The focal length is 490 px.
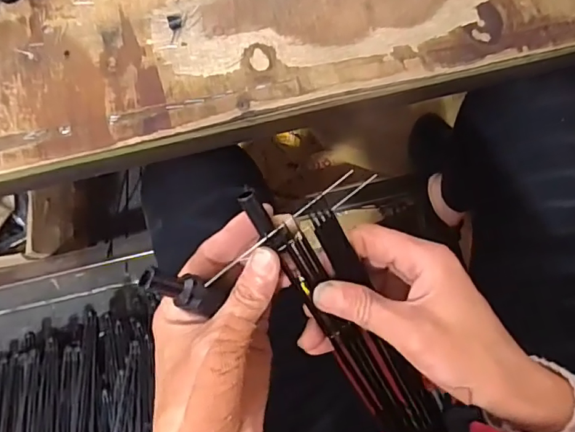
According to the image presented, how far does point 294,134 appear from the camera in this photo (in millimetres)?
1064

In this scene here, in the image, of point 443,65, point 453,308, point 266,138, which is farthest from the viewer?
point 266,138

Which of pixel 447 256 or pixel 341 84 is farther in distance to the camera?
pixel 341 84

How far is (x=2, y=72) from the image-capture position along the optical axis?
36.6 centimetres

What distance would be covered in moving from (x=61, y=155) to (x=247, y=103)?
13.5 centimetres

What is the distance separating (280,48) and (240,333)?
20.7cm

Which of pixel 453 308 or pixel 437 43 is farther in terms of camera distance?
pixel 437 43

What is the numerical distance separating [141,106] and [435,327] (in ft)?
0.82

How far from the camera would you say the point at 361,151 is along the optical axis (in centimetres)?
94.3

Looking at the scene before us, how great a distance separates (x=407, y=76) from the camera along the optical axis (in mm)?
344

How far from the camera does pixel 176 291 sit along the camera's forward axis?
0.26 m

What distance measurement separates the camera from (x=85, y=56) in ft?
1.19

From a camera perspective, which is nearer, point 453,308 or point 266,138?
point 453,308

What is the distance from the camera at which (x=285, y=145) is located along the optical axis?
3.518ft

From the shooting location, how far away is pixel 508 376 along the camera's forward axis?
0.26m

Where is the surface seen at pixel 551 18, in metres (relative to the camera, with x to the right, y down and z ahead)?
(0.197, -0.148, 0.336)

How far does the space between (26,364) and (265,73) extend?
0.87 meters

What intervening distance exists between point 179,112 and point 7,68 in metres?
0.13

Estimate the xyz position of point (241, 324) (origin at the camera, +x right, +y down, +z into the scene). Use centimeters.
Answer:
(-2.3, 5.5, 26.3)

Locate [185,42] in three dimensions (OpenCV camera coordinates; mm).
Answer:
(-75, -131, 361)

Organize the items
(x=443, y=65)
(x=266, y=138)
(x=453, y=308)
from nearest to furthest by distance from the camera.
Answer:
(x=453, y=308), (x=443, y=65), (x=266, y=138)

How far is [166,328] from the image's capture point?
0.933ft

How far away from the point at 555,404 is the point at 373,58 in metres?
0.25
